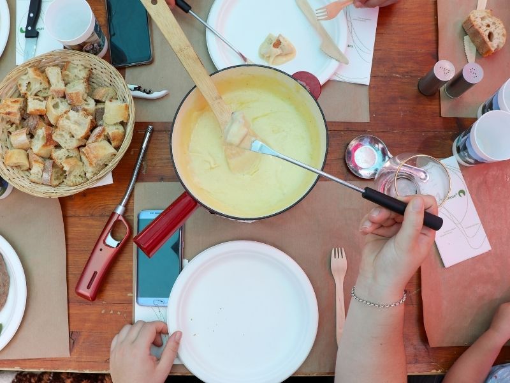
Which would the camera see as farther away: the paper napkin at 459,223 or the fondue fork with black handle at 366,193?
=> Looks like the paper napkin.
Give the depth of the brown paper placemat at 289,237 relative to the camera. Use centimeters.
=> 79.4 cm from the camera.
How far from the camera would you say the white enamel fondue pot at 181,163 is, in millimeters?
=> Maybe 696 mm.
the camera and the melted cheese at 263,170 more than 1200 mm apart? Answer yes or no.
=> no
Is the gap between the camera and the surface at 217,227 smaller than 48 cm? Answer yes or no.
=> no
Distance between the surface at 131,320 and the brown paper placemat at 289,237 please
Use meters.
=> roughly 0.276 m
